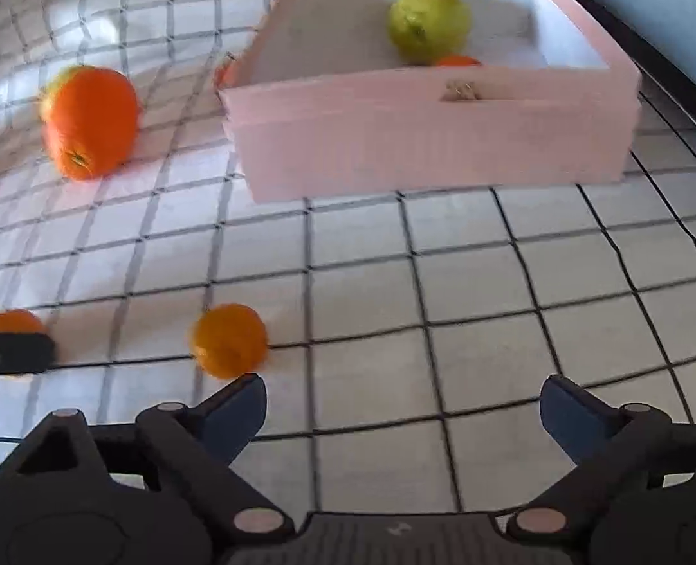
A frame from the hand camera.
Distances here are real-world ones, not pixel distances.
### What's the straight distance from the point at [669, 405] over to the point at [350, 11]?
about 341 mm

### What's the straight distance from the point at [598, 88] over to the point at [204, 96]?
about 282 mm

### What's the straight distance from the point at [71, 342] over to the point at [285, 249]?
about 120 mm

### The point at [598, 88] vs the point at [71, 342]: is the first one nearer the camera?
yes

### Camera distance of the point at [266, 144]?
about 218 mm

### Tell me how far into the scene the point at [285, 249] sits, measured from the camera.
about 227 mm

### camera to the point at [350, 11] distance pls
about 332 mm

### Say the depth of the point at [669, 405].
about 148 mm

